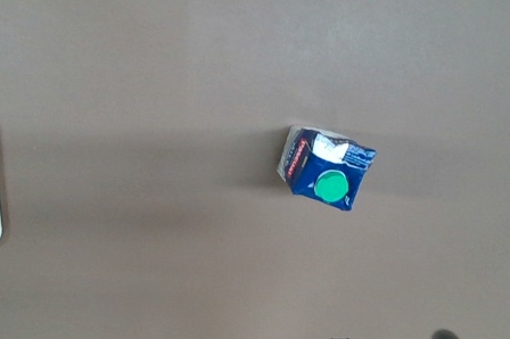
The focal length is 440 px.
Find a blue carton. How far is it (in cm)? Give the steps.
Pixel: (323, 165)
Edge pixels: (313, 198), (335, 133)
Apparent size = √((335 − 313)² + (198 − 133)²) = 69 px
Actual size ≈ 7.1 cm
Distance from the camera = focal length × actual size / apparent size = 440 × 7.1 / 69 = 45.3 cm
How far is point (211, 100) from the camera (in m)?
0.626
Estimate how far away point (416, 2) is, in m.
0.581
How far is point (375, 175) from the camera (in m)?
0.639
